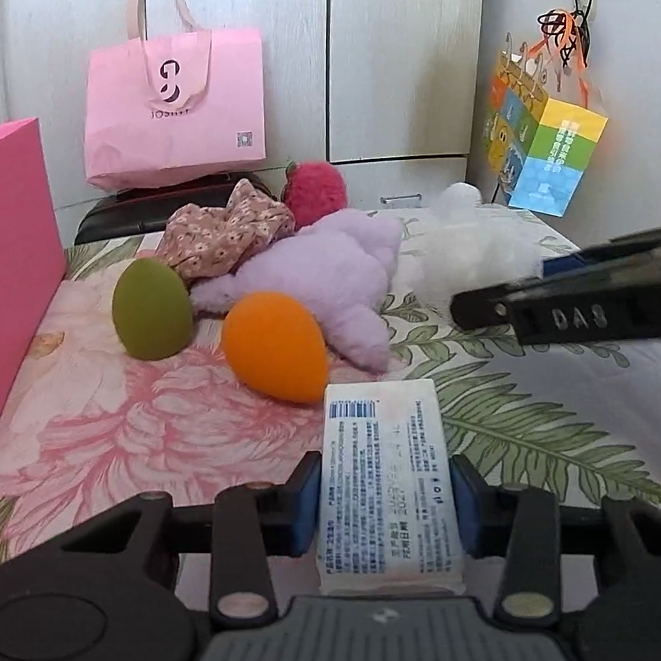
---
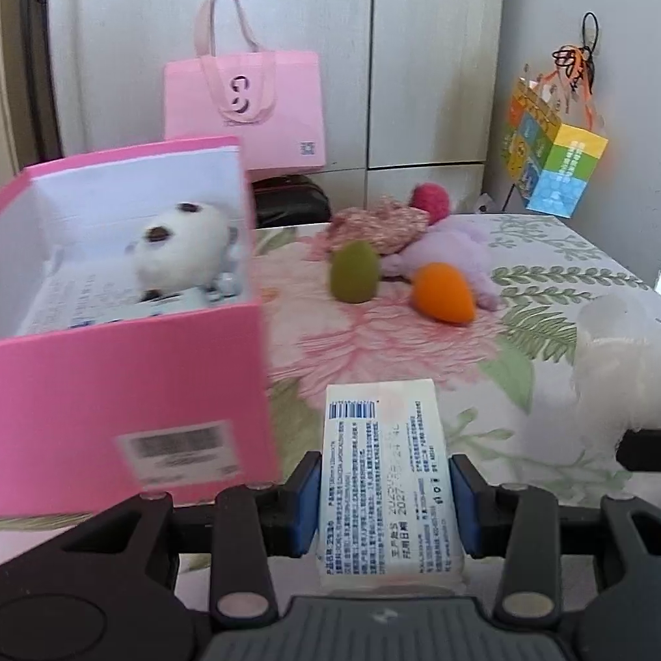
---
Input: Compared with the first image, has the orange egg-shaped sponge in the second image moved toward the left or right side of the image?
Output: Right.
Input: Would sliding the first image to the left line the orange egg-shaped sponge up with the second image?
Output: No.
